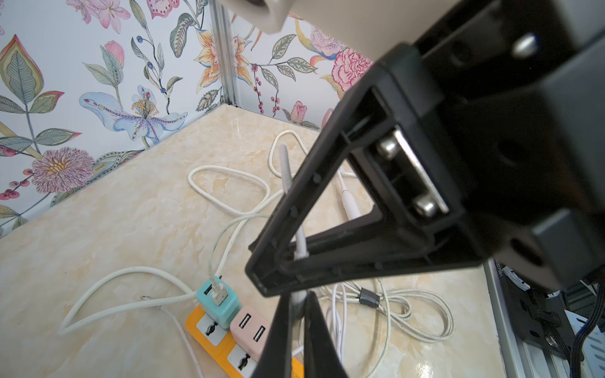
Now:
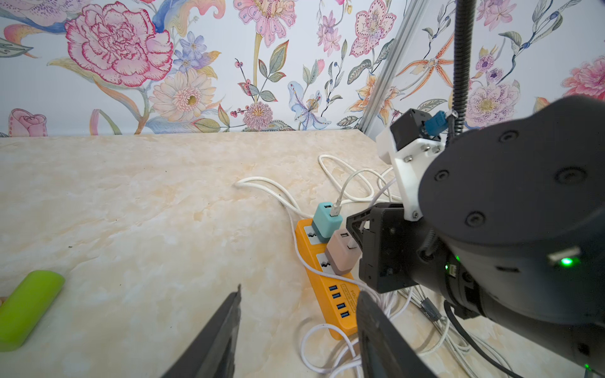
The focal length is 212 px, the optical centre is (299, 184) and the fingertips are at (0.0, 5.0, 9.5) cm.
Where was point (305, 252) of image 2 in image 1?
[213, 361]
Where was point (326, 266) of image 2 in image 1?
[247, 364]
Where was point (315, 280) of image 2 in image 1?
out of view
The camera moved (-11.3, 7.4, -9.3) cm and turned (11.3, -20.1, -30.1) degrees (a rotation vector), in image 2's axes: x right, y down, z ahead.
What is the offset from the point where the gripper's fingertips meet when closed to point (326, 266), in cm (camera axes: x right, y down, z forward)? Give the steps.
Match in image 1: (247, 364)
Lens distortion: small
Without the rotation = (247, 364) rotated by (-11.3, 20.1, 30.1) degrees = (216, 384)
Disparity in y = 384 - 266 = 118 px
Pixels from centre = 384 - 184 = 200 px
Depth = (focal length * move down - pixels from centre * move ahead) / disparity = (212 * 7.4 - 200 * (-9.3)) / 118 = (1568.8 - (-1860)) / 118 = 3428.8 / 118 = 29.1 cm
Right of the camera ≈ 3.7 cm
Down from the camera ≈ 10.6 cm
Offset = (right, down, depth) - fingertips = (3.7, 10.6, 29.1) - (0.0, 5.0, 9.5) = (3.7, 5.6, 19.6) cm
Between the fingers? no
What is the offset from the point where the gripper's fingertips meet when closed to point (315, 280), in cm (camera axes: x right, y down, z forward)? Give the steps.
Match in image 1: out of view, so can't triangulate
Depth ≈ 28.9 cm
Right of the camera ≈ 2.1 cm
Down from the camera ≈ 12.3 cm
Offset = (right, down, depth) - fingertips = (2.1, 12.3, 28.9) - (0.0, 5.0, 9.5) = (2.1, 7.3, 19.4) cm
Between the fingers? no
